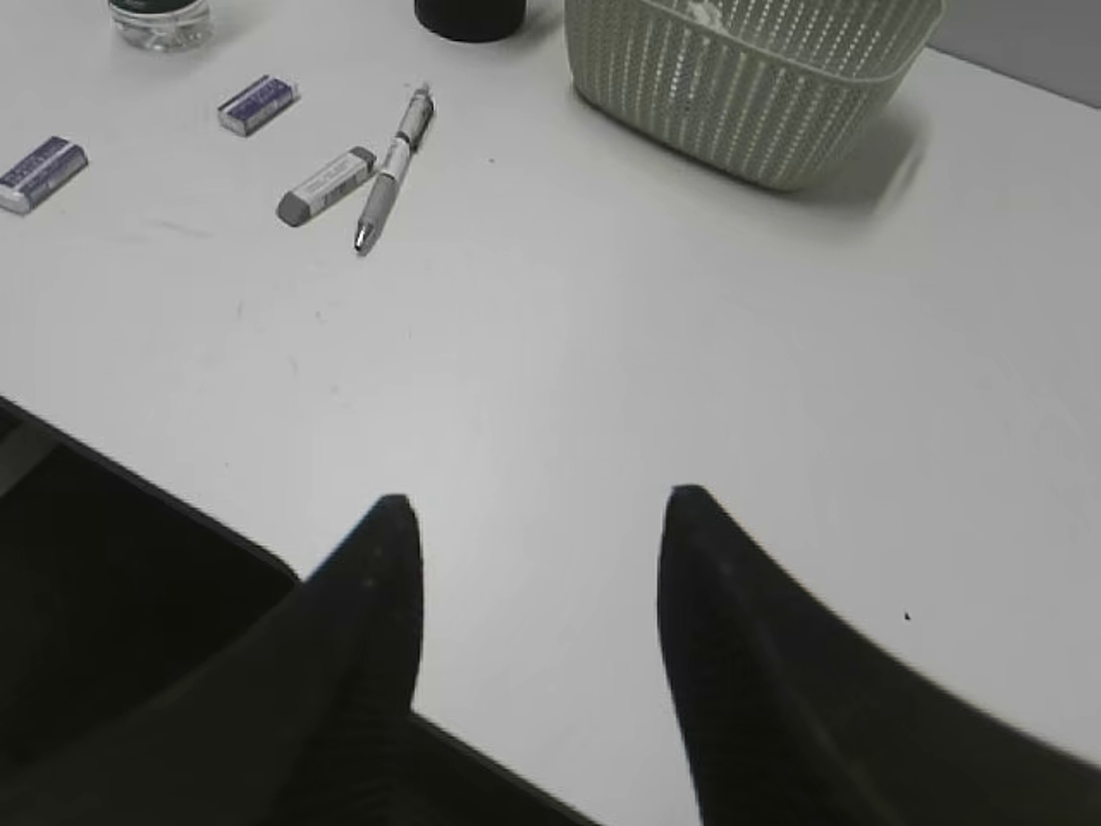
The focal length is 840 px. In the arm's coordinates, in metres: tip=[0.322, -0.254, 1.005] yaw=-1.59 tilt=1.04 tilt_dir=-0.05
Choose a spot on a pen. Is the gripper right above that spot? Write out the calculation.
Pen: at (394, 167)
Spot straight below the gripper: (504, 812)
Offset right in the picture: about -0.067 m
Offset up in the picture: about 0.329 m
Picture right, in the arm's axes = (cos(yaw), sin(yaw)) = (cos(-1.59), sin(-1.59)) = (-0.019, -1.000)
Picture up, in the arm's axes = (-sin(yaw), cos(yaw)) = (1.000, -0.019)
Move = offset right * picture right + offset up * picture up = -0.067 * (-0.019, -1.000) + 0.329 * (1.000, -0.019) = (0.330, 0.061) m
New position = tip + move = (0.322, -0.254) + (0.330, 0.061) = (0.652, -0.193) m
Distance to move = sqrt(0.330^2 + 0.061^2) = 0.336 m
Lined up (within 0.02 m)? 0.336 >= 0.02, so no
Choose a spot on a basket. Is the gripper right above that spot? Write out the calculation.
Basket: at (759, 86)
Spot straight below the gripper: (504, 812)
Offset right in the picture: about 0.129 m
Offset up in the picture: about 0.338 m
Picture right, in the arm's axes = (cos(yaw), sin(yaw)) = (cos(-1.59), sin(-1.59)) = (-0.019, -1.000)
Picture up, in the arm's axes = (-sin(yaw), cos(yaw)) = (1.000, -0.019)
Move = offset right * picture right + offset up * picture up = 0.129 * (-0.019, -1.000) + 0.338 * (1.000, -0.019) = (0.336, -0.135) m
New position = tip + move = (0.322, -0.254) + (0.336, -0.135) = (0.658, -0.389) m
Distance to move = sqrt(0.336^2 + (-0.135)^2) = 0.362 m
Lined up (within 0.02 m)? 0.362 >= 0.02, so no
